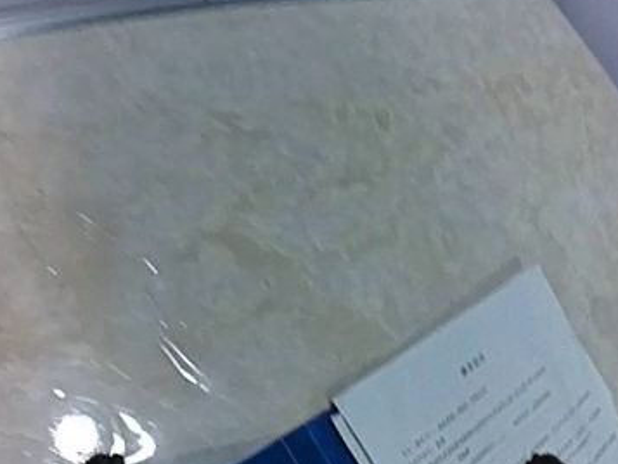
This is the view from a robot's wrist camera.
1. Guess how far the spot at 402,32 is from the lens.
545 millimeters
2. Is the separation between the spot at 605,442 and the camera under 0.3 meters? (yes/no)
no
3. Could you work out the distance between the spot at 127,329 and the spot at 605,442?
369 millimeters
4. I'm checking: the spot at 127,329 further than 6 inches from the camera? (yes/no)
yes
